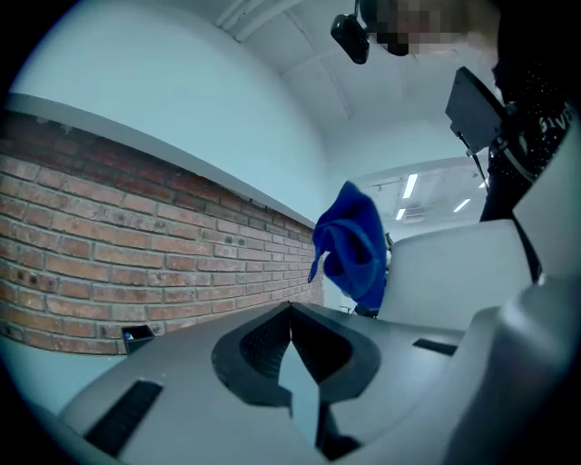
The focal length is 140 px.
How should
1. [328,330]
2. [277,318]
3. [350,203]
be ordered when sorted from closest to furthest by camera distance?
1. [328,330]
2. [277,318]
3. [350,203]

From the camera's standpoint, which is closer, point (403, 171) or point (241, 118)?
point (241, 118)

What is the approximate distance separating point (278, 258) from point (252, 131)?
76.5 cm

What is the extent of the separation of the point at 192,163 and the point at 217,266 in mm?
420

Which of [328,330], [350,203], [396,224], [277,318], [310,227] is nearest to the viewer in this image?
[328,330]

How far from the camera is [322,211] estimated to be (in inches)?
51.18

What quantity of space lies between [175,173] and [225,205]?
0.260 metres

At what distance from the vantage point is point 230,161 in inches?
19.53

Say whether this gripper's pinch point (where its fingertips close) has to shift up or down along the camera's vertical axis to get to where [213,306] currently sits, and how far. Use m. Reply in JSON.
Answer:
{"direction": "down", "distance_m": 0.250}

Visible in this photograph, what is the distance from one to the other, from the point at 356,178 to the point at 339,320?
187.4cm

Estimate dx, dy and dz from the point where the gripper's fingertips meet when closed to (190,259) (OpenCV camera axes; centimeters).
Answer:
(-38.3, 4.3, 34.2)

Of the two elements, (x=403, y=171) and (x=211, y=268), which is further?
(x=403, y=171)

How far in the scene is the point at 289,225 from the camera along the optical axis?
102.9 centimetres

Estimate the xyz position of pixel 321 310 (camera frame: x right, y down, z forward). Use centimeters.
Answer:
(2.4, 5.6, 9.3)

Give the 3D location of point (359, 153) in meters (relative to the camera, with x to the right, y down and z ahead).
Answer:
(0.933, -1.055, 1.533)

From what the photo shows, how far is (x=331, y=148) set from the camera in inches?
69.96

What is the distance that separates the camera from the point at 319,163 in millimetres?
1458

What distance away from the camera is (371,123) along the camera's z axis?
146.8 centimetres

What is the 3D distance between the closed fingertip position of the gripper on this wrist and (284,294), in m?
0.850

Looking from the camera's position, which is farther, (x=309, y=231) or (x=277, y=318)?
(x=309, y=231)

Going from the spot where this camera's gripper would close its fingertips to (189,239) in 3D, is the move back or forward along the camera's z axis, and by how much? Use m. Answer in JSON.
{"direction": "forward", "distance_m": 0.350}

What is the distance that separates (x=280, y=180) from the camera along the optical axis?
77.5cm

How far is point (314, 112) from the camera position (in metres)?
1.597

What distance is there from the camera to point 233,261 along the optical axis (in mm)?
612

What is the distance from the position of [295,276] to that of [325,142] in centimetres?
201.8

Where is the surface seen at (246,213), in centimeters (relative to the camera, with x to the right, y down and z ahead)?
(-22.6, -10.8, 70.9)

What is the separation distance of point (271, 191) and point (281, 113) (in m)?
0.797
